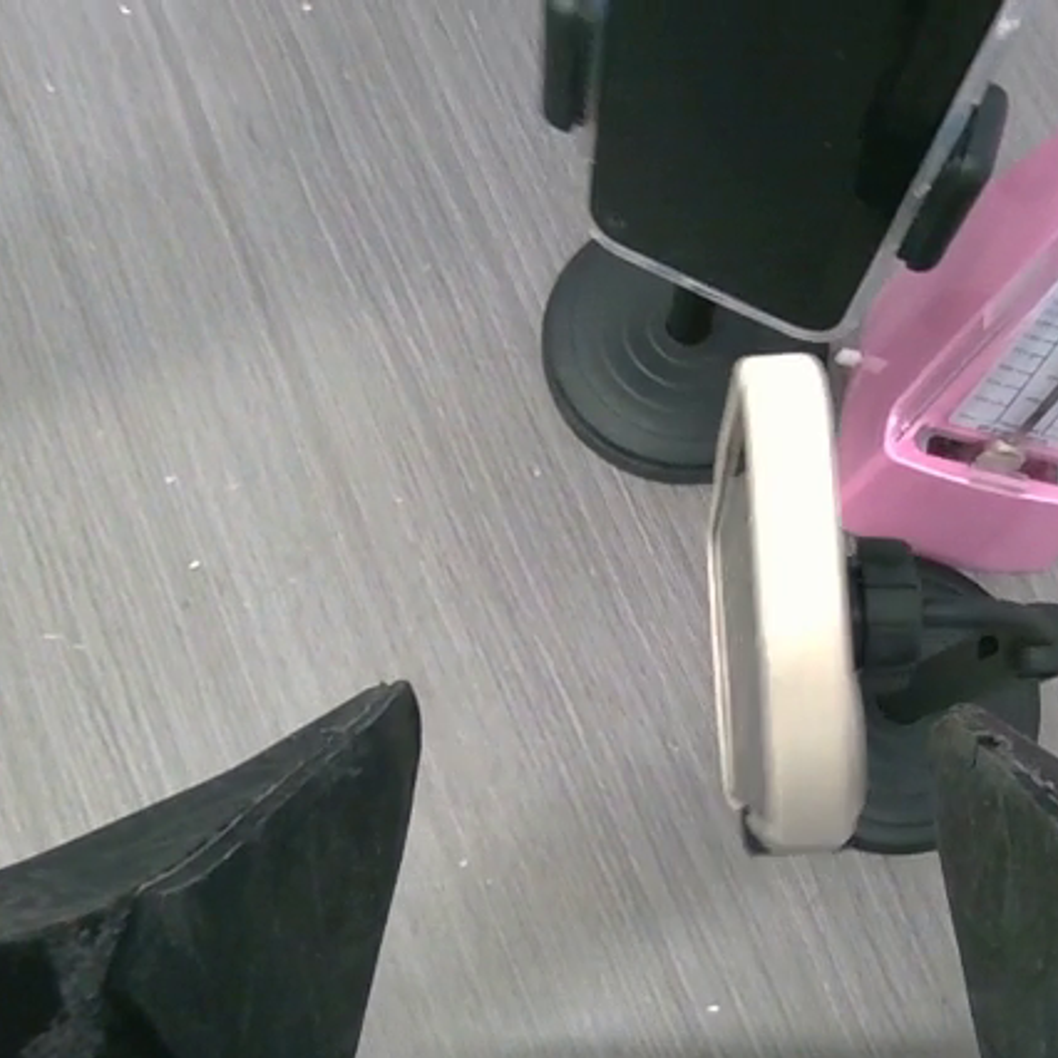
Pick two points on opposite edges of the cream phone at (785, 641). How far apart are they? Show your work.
Real span ≈ 7.3 cm
Endpoints: (766, 357), (800, 852)
Apparent span = √((800 − 766)² + (852 − 357)²) = 496 px
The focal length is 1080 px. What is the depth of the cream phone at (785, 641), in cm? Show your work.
Distance from the camera = focal length × real span ÷ apparent span = 1080 × 7.3 ÷ 496 = 15.9 cm
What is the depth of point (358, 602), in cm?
40.2
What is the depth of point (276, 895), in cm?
10.1
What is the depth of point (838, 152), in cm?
21.7
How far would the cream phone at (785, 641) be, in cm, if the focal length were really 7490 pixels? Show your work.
Distance from the camera = focal length × real span ÷ apparent span = 7490 × 7.3 ÷ 496 = 110.2 cm
